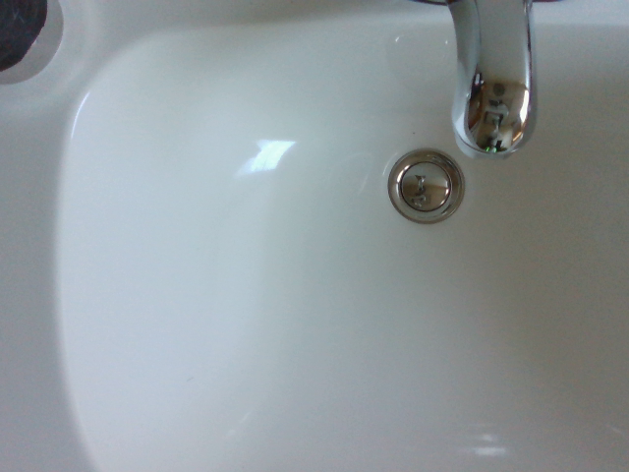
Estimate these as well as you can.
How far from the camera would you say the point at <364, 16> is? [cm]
Its depth is about 29.4 cm.

